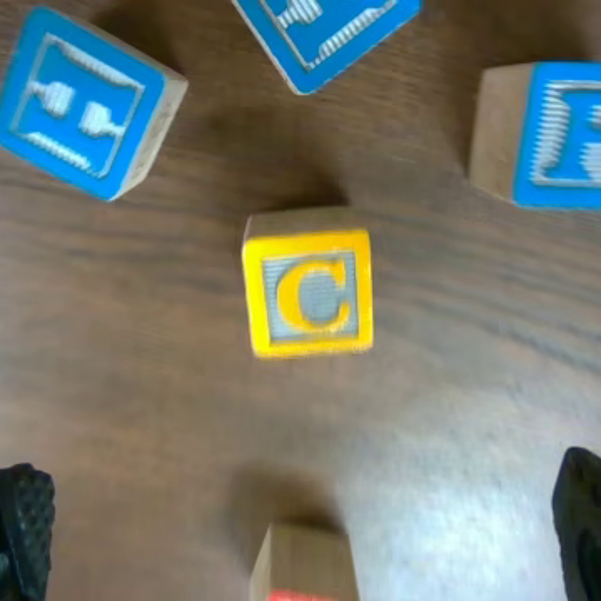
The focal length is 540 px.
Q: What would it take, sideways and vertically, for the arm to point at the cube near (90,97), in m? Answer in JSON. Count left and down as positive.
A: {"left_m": 0.040, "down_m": -0.061}
